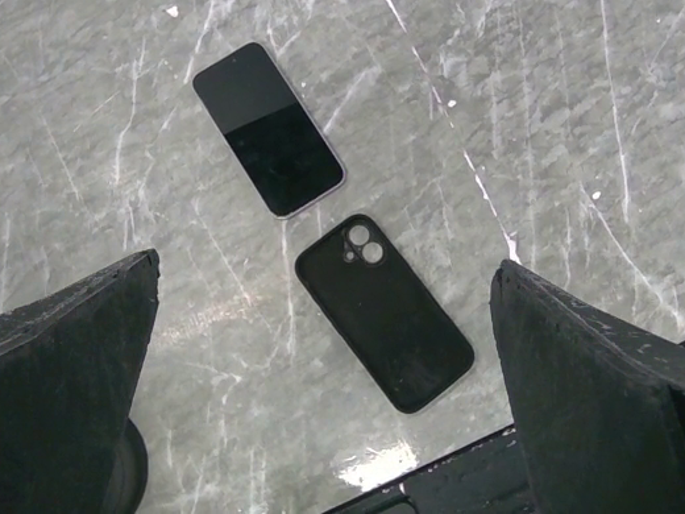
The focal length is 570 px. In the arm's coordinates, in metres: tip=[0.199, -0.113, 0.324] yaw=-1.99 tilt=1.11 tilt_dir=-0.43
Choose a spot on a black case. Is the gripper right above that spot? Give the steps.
Black case: at (385, 311)
Spot straight below the gripper: (333, 308)
Offset right in the image: about 0.042 m
Offset up in the image: about -0.002 m
Image right, in the arm's axes = (cos(yaw), sin(yaw)) = (cos(-1.99), sin(-1.99)) = (-0.407, -0.913)
Image up, in the arm's axes = (-sin(yaw), cos(yaw)) = (0.913, -0.407)
Move = offset right * image right + offset up * image up = 0.042 * (-0.407, -0.913) + (-0.002) * (0.913, -0.407) = (-0.019, -0.038) m
Target = tip + move = (0.199, -0.113) + (-0.019, -0.038) = (0.180, -0.151) m
Length of the move = sqrt((-0.019)^2 + (-0.038)^2) = 0.042 m
Lined up (within 0.02 m)? 0.042 >= 0.02, so no
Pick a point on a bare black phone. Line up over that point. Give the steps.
Bare black phone: at (268, 129)
Spot straight below the gripper: (333, 308)
Offset right in the image: about -0.058 m
Offset up in the image: about 0.146 m
Image right, in the arm's axes = (cos(yaw), sin(yaw)) = (cos(-1.99), sin(-1.99)) = (-0.407, -0.913)
Image up, in the arm's axes = (-sin(yaw), cos(yaw)) = (0.913, -0.407)
Move = offset right * image right + offset up * image up = -0.058 * (-0.407, -0.913) + 0.146 * (0.913, -0.407) = (0.157, -0.006) m
Target = tip + move = (0.199, -0.113) + (0.157, -0.006) = (0.356, -0.119) m
Length of the move = sqrt(0.157^2 + (-0.006)^2) = 0.157 m
Lined up before the move (within 0.02 m)? 0.157 >= 0.02, so no
